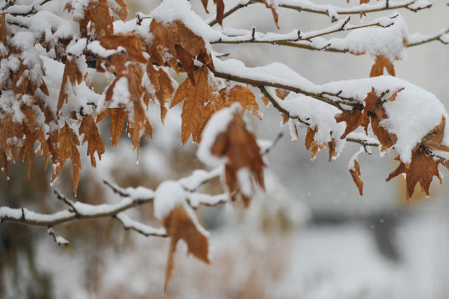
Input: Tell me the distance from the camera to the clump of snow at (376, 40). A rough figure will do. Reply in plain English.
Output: 92 cm, roughly.
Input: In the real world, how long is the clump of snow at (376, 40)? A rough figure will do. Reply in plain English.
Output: 12 cm, roughly.
